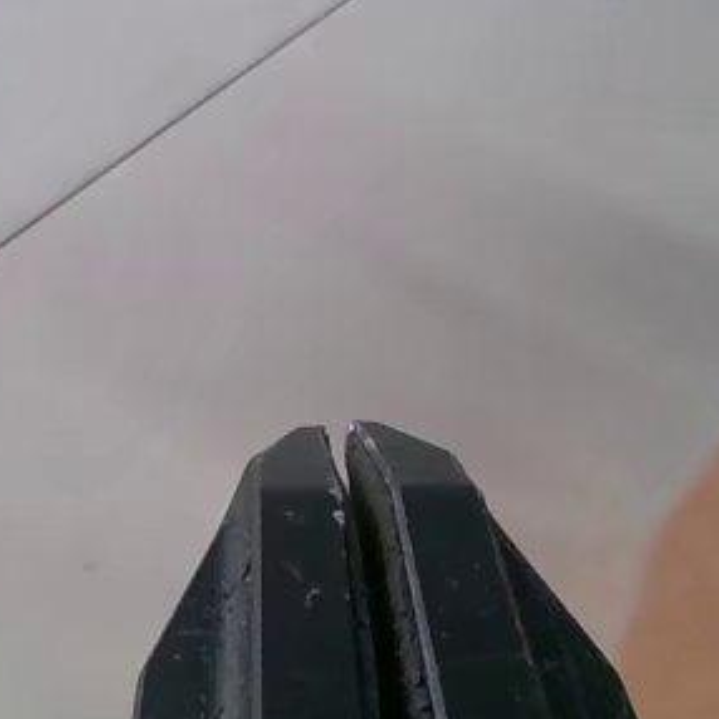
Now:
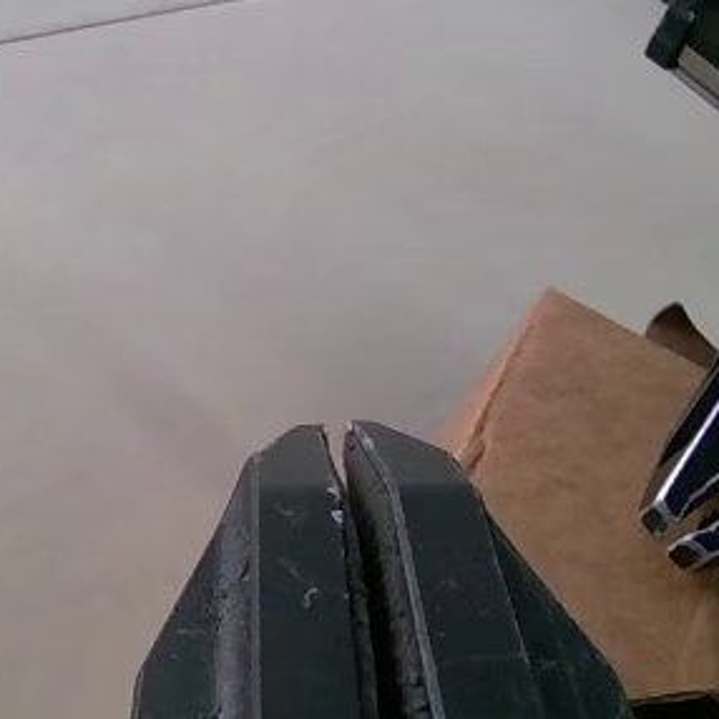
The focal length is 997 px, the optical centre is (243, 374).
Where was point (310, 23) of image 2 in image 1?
[396, 24]
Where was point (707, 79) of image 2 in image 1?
moved
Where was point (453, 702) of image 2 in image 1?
on the gripper
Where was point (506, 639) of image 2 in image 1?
on the gripper
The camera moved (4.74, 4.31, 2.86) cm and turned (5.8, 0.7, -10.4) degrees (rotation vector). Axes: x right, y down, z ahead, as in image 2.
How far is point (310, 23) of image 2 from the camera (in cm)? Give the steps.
In image 1: (396, 24)
Lens distortion: small
Corrected for the turn = (396, 24) rotated by (-5.8, -0.7, 10.4) degrees = (429, 165)
Shift in y = 165 - 23 = 142 px
Pixels from centre = 165 - 374 = -209 px
Depth = (focal length · move down - pixels from centre · move ahead) / shift = (997 · 4.31 - (-209) · 2.86) / 142 = (4297.07 - (-597.74)) / 142 = 4894.81 / 142 = 34.5 cm
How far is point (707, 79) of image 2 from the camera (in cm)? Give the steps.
In image 1: it moved, so can't triangulate
Depth by eye ≈ 16.1 cm
